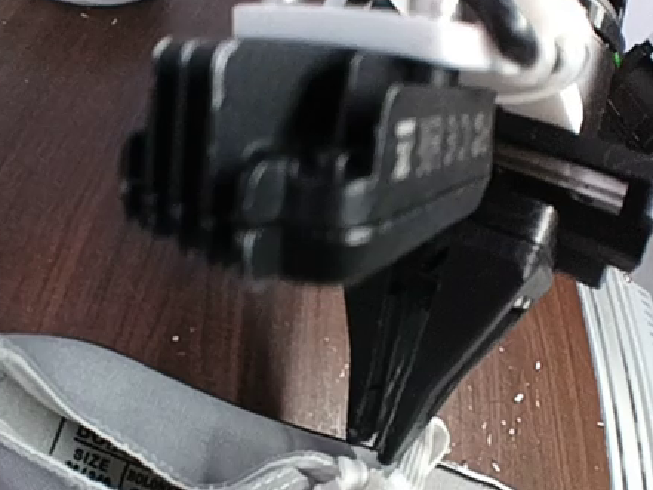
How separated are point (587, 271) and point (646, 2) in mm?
560

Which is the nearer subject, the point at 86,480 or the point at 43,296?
the point at 86,480

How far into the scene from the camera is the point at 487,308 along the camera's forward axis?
0.11 metres

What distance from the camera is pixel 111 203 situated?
0.657 ft

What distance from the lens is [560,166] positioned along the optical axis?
4.30 inches

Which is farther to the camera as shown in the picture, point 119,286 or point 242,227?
point 119,286

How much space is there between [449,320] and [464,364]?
0.64 inches

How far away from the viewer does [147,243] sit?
19.9cm

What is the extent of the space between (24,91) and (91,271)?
0.11m

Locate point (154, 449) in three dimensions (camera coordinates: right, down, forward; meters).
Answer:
(-0.046, 0.054, 0.120)

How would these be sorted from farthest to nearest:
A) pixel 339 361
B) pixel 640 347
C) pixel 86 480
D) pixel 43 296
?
pixel 640 347
pixel 339 361
pixel 43 296
pixel 86 480

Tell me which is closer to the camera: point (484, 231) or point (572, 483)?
point (484, 231)

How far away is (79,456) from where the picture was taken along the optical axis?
4.57 inches

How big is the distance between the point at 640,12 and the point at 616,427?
0.50 metres

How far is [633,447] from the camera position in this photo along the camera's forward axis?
289 mm

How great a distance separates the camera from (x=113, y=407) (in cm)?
12.1

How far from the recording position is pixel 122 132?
224 millimetres

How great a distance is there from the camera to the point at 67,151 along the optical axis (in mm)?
203

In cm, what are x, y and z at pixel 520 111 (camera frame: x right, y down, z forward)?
(4.7, -3.3, 11.4)

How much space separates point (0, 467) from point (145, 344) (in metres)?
0.09

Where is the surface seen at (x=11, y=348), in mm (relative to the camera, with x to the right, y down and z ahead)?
(-64, 20, 86)

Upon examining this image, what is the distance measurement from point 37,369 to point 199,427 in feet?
0.19

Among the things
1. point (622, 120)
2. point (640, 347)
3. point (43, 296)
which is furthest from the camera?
point (622, 120)
